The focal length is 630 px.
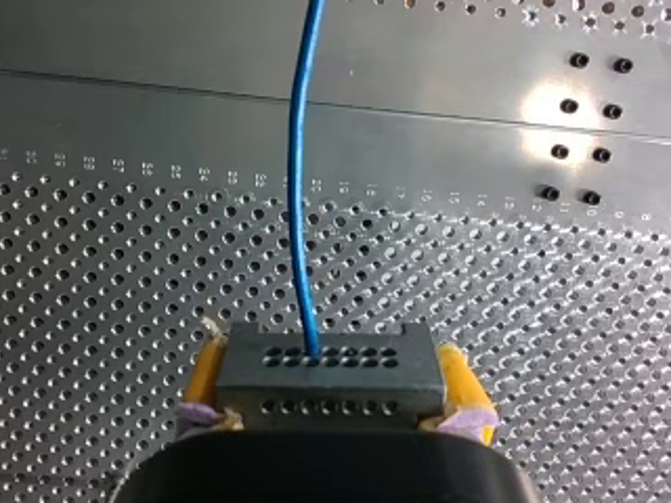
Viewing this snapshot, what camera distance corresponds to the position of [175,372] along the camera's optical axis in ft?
1.604

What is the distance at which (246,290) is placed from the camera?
18.57 inches

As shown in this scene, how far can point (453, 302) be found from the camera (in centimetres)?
47.9

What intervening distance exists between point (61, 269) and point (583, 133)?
387 millimetres

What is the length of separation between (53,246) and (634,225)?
42.2 centimetres

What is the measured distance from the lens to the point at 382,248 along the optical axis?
465mm

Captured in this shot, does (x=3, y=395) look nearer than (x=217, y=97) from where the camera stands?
No

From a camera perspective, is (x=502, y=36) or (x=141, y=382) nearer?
(x=502, y=36)

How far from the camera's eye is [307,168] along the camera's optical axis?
447 millimetres

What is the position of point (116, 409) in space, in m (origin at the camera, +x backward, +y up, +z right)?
(-0.497, -0.126, -0.174)

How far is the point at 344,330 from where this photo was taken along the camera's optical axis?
484 mm

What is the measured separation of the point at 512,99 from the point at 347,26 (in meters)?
0.123

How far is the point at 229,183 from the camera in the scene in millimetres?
448

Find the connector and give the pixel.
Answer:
[328, 363]

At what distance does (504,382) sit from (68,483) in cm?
36.7

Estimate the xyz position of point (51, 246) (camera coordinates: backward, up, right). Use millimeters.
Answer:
(-457, 4, -207)

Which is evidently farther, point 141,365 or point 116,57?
point 141,365

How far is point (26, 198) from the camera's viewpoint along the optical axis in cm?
44.7
